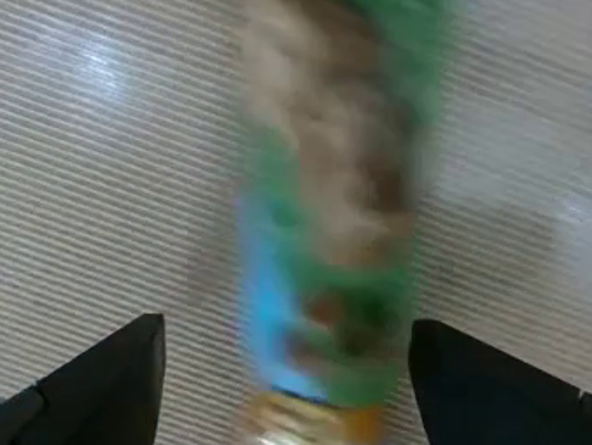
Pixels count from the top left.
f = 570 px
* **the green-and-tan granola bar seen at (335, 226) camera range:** 10 cm
